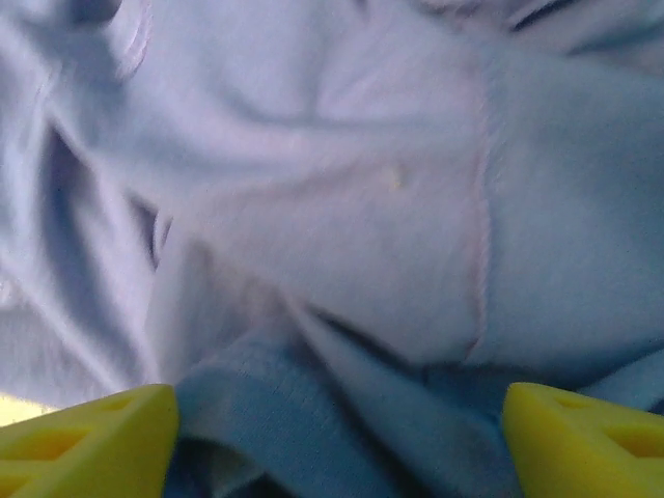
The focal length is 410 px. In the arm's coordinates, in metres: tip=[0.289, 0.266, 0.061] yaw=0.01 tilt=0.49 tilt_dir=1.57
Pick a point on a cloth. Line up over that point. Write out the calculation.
Cloth: pixel (335, 300)
Where the gripper would land: (339, 396)
Offset right in the image ≈ -0.001 m
Offset up in the image ≈ 0.023 m
Image right, in the arm's axes = (cos(yaw), sin(yaw)) = (cos(0.01), sin(0.01)) = (1.000, 0.010)
Image up, in the arm's axes = (-sin(yaw), cos(yaw)) = (-0.010, 1.000)
Move = offset right × image right + offset up × image up = -0.001 × (1.000, 0.010) + 0.023 × (-0.010, 1.000) = (-0.001, 0.023) m
New position = tip + move = (0.289, 0.266) + (-0.001, 0.023) = (0.288, 0.289) m
Distance to move = √((-0.001)² + 0.023²) = 0.023 m
Already lined up (within 0.02 m)? 0.023 ≥ 0.02, so no
